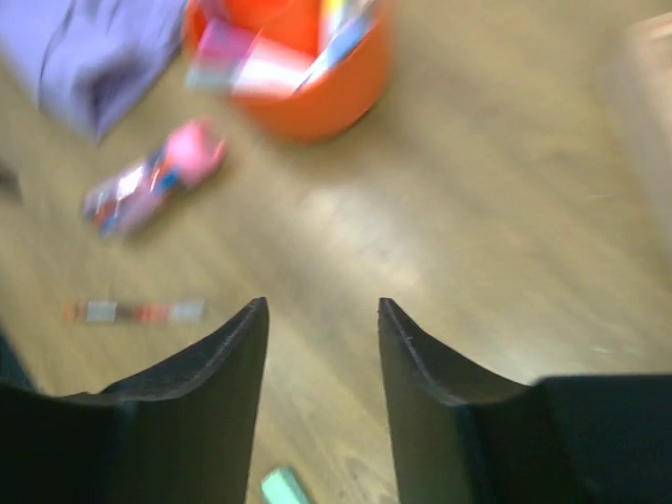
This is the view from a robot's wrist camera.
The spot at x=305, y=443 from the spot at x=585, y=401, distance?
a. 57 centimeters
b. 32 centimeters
b
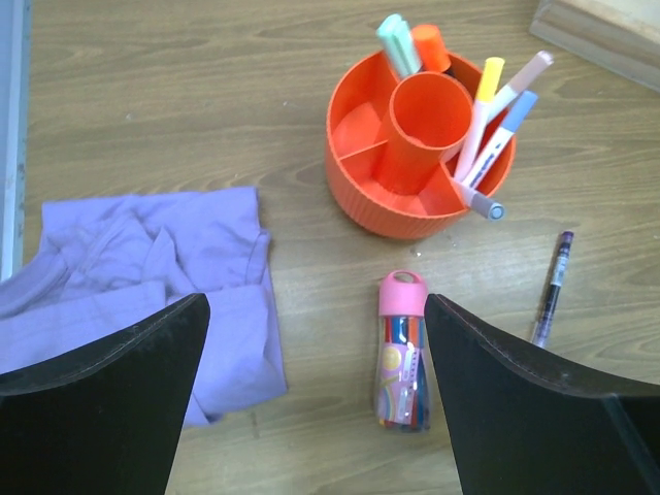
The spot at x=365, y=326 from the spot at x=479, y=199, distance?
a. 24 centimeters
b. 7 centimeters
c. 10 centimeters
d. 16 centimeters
d
